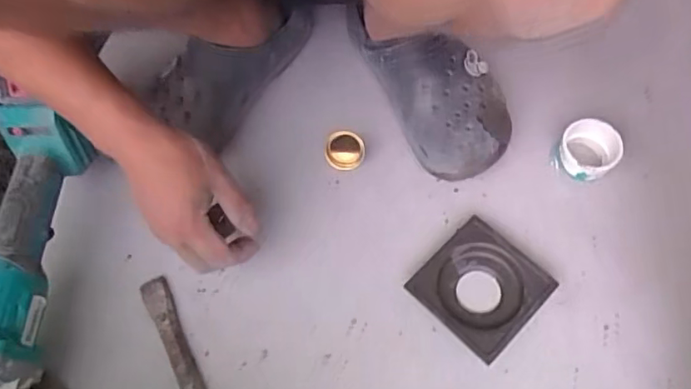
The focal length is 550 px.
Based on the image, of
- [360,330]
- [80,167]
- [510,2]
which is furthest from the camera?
[80,167]

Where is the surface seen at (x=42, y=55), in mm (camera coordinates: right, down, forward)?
(-224, -103, 416)

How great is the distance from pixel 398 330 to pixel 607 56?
1.306 ft

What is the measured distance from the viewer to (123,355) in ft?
1.691

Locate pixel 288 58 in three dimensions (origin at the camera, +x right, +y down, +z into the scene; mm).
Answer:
(-65, -157, 637)

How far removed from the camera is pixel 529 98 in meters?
0.666

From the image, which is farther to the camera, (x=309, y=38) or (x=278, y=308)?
(x=309, y=38)

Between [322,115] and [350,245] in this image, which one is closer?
[350,245]

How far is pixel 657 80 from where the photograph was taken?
0.577 meters

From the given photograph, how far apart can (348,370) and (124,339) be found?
0.213m

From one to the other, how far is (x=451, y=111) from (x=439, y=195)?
0.086 m

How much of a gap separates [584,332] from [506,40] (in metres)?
0.368

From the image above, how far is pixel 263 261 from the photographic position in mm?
540

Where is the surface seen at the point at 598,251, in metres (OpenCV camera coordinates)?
(0.238, 0.054, 0.508)

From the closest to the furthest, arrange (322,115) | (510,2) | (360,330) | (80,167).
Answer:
1. (510,2)
2. (360,330)
3. (80,167)
4. (322,115)

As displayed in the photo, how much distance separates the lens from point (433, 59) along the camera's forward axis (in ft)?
1.807

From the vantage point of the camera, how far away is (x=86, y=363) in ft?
1.677

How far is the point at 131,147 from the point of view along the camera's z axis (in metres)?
0.446

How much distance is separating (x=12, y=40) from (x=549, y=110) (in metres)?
0.544

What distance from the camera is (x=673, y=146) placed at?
1.807 ft

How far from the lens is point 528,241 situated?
52.1cm

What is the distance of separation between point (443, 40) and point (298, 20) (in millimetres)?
180
